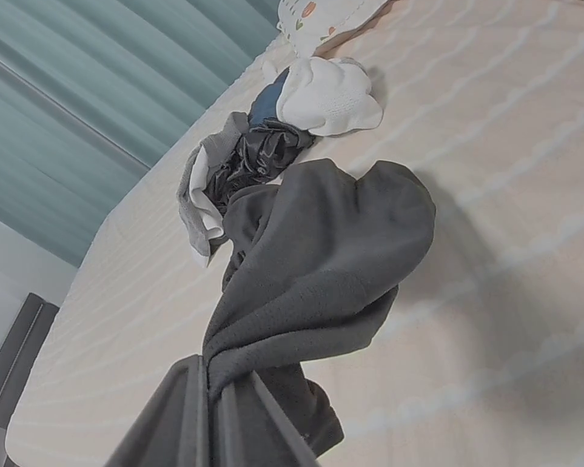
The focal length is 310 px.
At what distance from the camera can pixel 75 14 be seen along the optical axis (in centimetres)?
114.0

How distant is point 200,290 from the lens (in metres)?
0.547

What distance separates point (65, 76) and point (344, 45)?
1688 mm

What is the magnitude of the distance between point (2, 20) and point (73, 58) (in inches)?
20.76

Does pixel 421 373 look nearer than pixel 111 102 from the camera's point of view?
Yes

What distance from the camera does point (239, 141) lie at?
1.872 ft

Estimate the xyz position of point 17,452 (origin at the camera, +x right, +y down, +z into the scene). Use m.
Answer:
(-0.865, 0.810, 0.699)

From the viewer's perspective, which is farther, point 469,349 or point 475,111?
point 475,111

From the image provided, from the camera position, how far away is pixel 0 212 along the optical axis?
2.071m

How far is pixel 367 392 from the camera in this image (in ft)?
0.883

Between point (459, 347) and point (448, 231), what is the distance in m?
0.107

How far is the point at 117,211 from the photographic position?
1.544 meters

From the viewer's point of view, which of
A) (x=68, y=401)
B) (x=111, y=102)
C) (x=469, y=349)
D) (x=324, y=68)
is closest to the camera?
(x=469, y=349)

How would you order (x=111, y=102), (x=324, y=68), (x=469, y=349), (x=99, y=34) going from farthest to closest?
(x=111, y=102) > (x=99, y=34) > (x=324, y=68) > (x=469, y=349)

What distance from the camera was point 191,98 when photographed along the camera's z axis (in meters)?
1.622

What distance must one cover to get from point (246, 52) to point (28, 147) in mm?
1705

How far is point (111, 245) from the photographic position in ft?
4.028

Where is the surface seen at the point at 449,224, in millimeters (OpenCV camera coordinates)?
(153, -6, 302)

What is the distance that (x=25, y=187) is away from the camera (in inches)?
75.53

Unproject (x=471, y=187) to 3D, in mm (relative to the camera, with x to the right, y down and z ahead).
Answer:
(179, -41, 303)

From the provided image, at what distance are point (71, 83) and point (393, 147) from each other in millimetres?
1892

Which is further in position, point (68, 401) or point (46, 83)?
point (46, 83)

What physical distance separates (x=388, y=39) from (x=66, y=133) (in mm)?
2022
